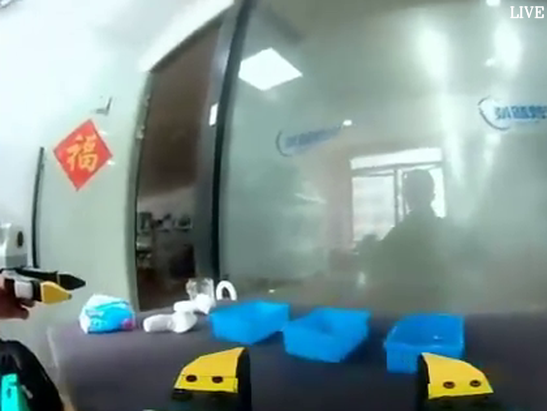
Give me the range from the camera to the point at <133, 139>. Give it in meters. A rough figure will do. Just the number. 1.74
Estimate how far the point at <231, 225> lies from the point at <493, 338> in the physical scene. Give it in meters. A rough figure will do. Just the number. 0.92
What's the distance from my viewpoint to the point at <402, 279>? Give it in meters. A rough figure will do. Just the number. 0.65
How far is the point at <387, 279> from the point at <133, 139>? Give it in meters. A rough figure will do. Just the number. 1.81
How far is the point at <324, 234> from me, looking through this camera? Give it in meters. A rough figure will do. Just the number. 0.81
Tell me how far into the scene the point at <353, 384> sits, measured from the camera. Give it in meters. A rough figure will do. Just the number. 0.32
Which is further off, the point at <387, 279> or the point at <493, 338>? point at <387, 279>
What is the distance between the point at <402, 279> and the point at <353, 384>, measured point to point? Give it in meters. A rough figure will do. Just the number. 0.41
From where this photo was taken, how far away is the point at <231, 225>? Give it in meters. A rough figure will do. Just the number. 1.06
